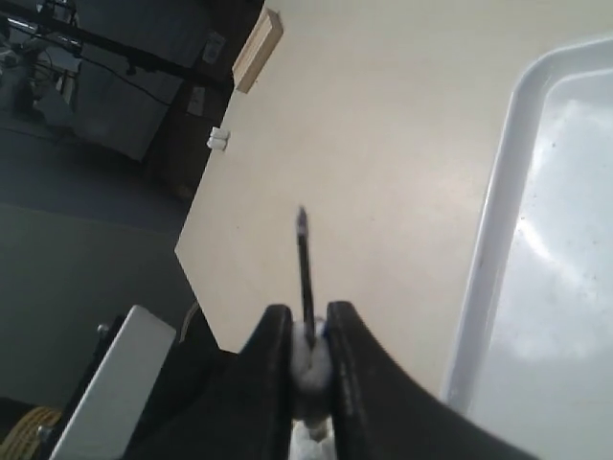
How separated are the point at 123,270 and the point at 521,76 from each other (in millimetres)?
1328

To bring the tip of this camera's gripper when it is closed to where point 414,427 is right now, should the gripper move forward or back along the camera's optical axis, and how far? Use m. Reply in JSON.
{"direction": "back", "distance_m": 0.055}

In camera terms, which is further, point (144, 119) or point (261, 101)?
point (144, 119)

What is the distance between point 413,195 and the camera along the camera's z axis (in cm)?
35.9

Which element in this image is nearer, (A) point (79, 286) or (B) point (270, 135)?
(B) point (270, 135)

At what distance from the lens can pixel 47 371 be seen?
1.408 metres

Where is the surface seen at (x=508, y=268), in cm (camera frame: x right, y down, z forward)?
(11.9, 3.5, 27.9)

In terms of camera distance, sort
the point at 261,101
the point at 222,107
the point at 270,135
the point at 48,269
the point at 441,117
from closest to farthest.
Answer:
the point at 441,117 < the point at 270,135 < the point at 261,101 < the point at 48,269 < the point at 222,107

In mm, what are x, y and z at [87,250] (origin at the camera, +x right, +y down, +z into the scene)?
(-628, 118, 1371)

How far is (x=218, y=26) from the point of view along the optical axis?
5.258ft

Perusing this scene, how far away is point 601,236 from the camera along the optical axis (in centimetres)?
23.9

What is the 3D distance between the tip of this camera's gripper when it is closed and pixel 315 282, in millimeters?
326

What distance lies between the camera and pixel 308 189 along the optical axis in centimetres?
49.0

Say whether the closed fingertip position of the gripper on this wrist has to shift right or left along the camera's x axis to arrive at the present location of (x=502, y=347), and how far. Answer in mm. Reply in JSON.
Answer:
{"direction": "right", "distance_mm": 111}

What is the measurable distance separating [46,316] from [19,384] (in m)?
0.221

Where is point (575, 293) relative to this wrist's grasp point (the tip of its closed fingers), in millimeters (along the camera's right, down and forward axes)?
(136, 9, 124)

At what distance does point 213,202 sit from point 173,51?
42.41 inches

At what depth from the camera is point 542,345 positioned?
25.2 cm

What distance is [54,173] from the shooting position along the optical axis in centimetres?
156.0

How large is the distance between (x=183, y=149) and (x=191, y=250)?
3.218 ft

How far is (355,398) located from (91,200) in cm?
155.0

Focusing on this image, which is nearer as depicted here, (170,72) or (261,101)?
(261,101)

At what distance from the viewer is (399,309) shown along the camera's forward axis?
13.59 inches

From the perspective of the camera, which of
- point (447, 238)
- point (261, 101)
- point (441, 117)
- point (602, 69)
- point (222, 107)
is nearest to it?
point (602, 69)

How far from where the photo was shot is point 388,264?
36.5cm

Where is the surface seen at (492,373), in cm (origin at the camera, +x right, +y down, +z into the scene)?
(10.7, 9.3, 27.2)

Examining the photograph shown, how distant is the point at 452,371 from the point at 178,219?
1333mm
